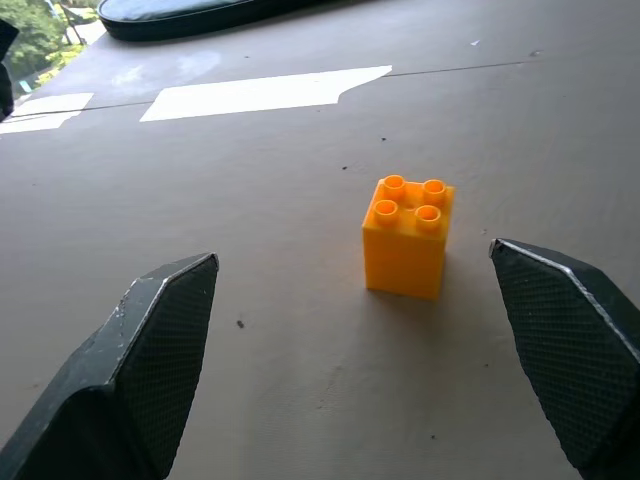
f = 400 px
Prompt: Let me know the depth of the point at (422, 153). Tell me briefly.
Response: Depth: 0.223 m.

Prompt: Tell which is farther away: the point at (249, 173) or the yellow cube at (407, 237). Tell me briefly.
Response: The point at (249, 173) is more distant.

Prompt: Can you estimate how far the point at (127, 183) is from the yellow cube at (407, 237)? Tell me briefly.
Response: I'd say 0.182 m.

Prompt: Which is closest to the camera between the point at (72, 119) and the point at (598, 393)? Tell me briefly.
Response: It looks like the point at (598, 393) is nearer.

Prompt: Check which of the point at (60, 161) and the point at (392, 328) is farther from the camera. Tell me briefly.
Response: I think the point at (60, 161).

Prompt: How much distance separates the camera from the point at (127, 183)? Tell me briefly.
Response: Around 0.237 m.

